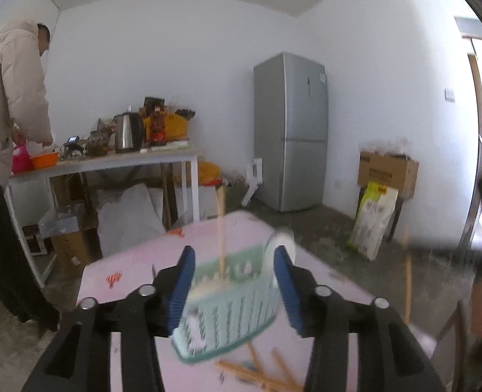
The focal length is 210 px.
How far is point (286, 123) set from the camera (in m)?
1.751

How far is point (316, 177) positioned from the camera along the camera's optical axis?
6.782 ft

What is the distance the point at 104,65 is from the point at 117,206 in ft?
4.802

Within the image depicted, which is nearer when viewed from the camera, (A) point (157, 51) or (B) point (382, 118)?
(B) point (382, 118)

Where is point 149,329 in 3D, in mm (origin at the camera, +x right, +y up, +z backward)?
(-32, -47, -55)

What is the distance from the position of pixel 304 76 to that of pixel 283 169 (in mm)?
975

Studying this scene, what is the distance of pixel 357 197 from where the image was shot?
1826 mm

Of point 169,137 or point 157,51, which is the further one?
point 157,51

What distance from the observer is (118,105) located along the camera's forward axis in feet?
5.130

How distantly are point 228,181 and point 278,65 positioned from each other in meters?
1.253

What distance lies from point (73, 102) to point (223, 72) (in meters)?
1.590

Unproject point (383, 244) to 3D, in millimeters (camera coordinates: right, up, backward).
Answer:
(1201, -389, -1391)

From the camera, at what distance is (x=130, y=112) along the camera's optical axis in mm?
877

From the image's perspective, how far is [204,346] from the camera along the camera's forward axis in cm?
21.2

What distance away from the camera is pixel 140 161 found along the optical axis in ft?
2.631

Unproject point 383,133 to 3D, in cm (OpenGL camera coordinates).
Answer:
(126.1, 55.9, -143.3)

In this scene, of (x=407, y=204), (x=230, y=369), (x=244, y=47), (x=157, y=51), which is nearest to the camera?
(x=230, y=369)

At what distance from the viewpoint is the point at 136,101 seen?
1.633 meters

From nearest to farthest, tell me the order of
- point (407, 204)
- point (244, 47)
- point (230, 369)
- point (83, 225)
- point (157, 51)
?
point (230, 369)
point (83, 225)
point (407, 204)
point (157, 51)
point (244, 47)

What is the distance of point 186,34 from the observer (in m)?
1.612

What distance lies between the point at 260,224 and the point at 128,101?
175.1cm

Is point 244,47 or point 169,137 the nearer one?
point 169,137

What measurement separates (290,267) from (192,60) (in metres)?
2.238
